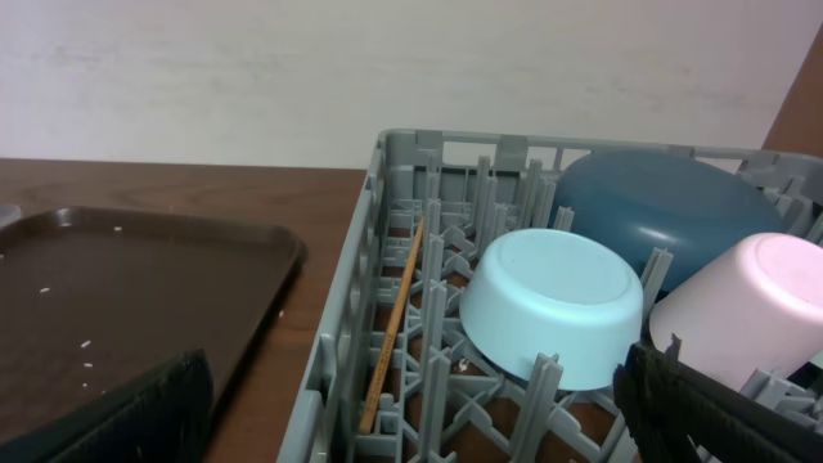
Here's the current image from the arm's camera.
> tcp to the pink cup along the approach axis, how far
[millimeters] No need to be exact.
112 mm
> lateral delta fingertips to the pink cup
[millimeters] No need to be exact.
right 178 mm
